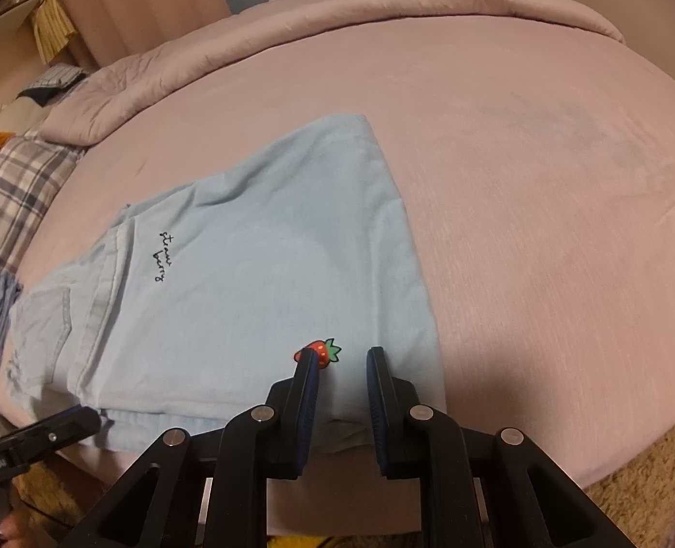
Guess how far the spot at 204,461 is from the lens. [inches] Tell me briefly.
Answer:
Seen from the camera, the spot at 204,461 lies at a depth of 2.4 inches.
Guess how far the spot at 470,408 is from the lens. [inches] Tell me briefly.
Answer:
Seen from the camera, the spot at 470,408 lies at a depth of 3.8 inches.
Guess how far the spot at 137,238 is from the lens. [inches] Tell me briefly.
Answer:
Seen from the camera, the spot at 137,238 lies at a depth of 8.0 inches.
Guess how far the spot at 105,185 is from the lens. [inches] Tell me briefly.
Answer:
Seen from the camera, the spot at 105,185 lies at a depth of 14.5 inches.
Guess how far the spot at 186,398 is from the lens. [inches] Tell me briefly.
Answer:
Seen from the camera, the spot at 186,398 lies at a depth of 5.0 inches.
